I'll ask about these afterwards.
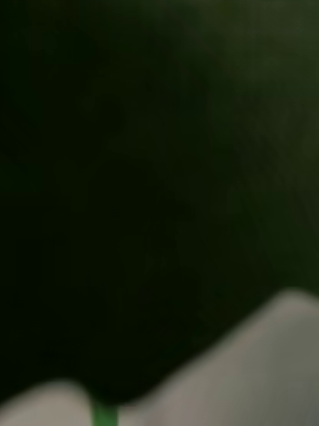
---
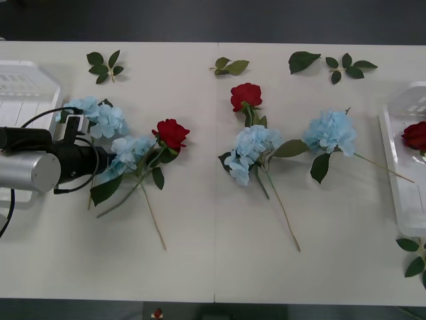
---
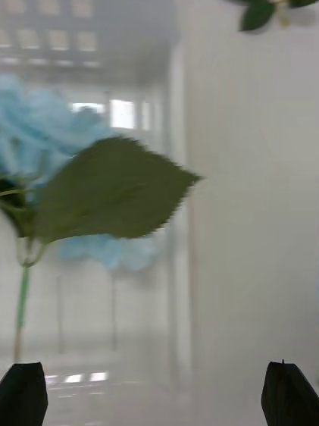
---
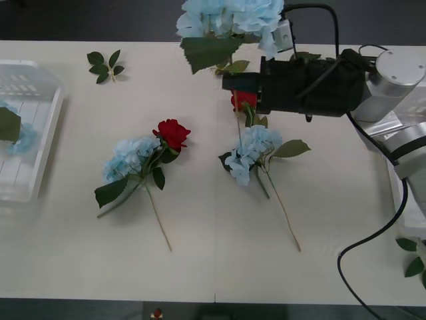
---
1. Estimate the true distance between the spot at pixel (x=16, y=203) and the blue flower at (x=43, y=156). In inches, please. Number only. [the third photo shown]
1.9
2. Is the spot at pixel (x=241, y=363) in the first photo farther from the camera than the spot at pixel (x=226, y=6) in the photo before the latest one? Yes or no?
No.
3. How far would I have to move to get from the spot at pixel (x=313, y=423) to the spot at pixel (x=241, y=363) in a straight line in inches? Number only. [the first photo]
0.8
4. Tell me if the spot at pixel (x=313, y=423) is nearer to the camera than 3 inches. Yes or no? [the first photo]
No.
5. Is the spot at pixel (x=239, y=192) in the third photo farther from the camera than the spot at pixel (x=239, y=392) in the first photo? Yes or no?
Yes.
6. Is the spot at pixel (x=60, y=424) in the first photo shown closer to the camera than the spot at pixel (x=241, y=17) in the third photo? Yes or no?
Yes.
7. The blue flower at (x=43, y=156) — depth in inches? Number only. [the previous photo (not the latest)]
10.6
